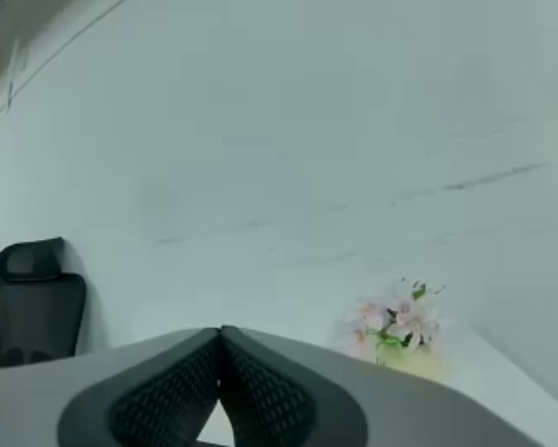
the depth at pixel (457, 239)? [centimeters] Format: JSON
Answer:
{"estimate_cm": 51.7}
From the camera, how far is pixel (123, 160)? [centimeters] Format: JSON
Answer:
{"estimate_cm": 69.3}
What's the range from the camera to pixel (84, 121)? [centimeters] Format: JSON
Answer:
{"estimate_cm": 74.1}
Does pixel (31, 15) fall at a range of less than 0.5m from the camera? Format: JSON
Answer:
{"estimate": false}
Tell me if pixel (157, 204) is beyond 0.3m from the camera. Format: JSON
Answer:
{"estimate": true}
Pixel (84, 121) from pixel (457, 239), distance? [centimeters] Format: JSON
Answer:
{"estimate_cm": 120.8}
